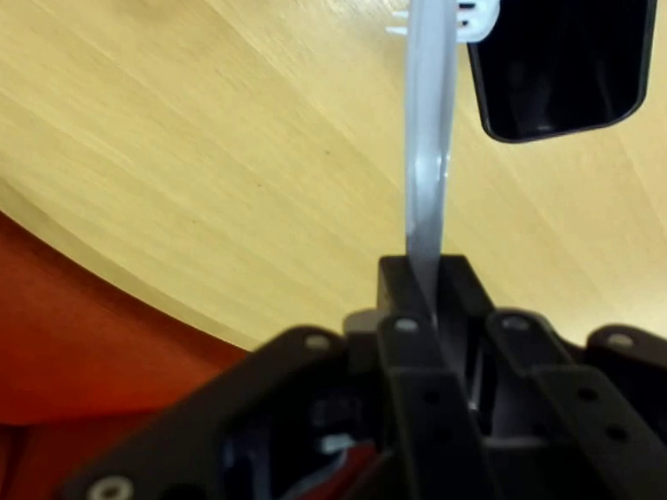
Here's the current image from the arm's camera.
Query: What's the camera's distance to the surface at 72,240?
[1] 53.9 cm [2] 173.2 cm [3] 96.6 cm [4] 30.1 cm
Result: [1] 53.9 cm
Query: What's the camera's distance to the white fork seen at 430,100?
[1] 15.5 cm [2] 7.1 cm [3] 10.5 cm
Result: [1] 15.5 cm
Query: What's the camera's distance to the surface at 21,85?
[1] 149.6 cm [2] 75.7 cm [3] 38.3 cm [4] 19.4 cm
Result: [3] 38.3 cm
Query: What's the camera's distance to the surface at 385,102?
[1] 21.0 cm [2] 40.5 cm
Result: [2] 40.5 cm
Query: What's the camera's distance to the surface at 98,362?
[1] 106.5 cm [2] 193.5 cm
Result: [1] 106.5 cm
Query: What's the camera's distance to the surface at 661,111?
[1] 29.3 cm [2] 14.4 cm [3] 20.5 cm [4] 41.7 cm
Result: [4] 41.7 cm
